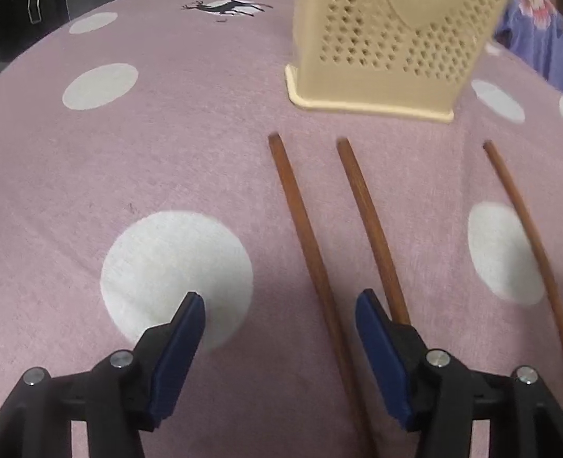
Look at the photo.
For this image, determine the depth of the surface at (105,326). 11.9 centimeters
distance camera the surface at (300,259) 14.6 centimeters
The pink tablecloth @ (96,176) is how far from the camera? 16.3 centimeters
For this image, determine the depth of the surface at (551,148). 22.9 centimeters
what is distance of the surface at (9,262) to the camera 12.7 centimeters
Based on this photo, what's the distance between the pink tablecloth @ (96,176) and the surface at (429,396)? 18.8 centimeters
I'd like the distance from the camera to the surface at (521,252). 15.7 centimeters
